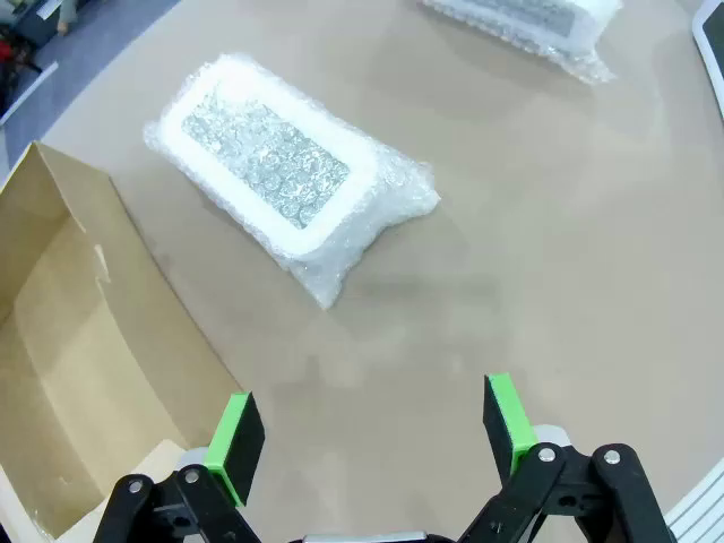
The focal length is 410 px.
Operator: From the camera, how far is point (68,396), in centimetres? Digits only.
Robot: 28.2
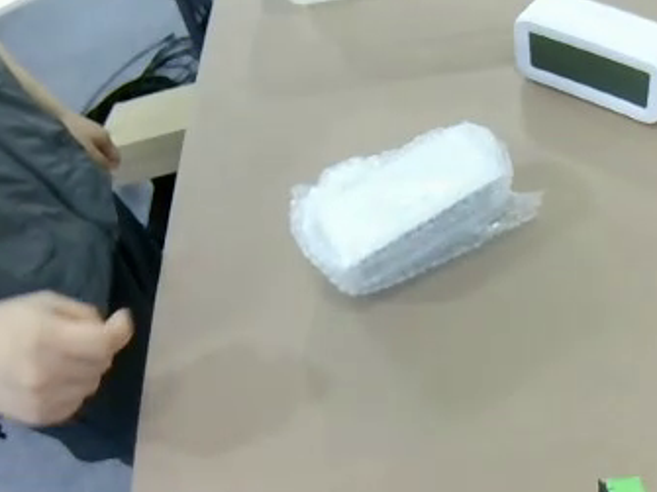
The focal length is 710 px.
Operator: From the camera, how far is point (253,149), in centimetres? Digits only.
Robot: 65.1
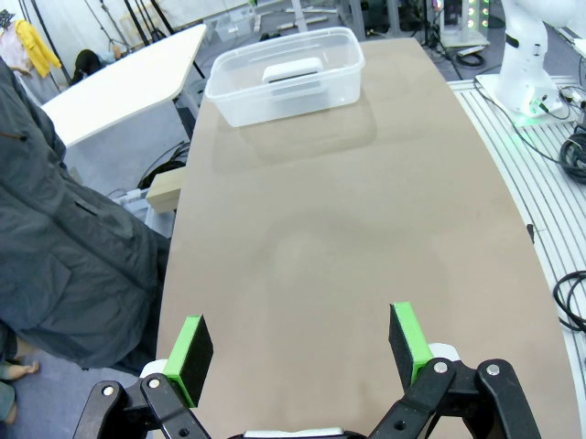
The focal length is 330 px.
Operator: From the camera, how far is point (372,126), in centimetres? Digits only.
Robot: 62.1
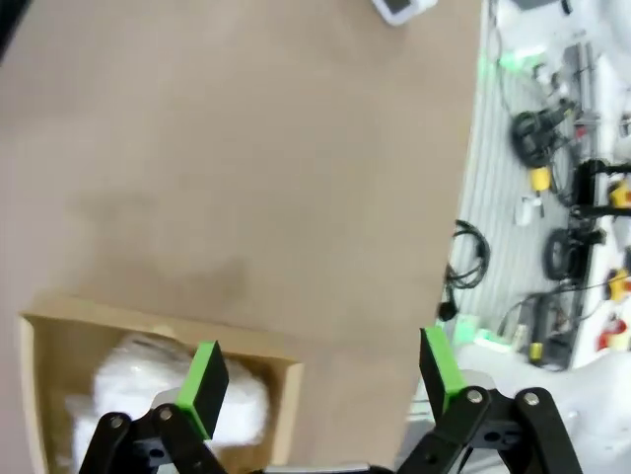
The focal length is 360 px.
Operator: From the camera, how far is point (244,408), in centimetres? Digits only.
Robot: 28.2
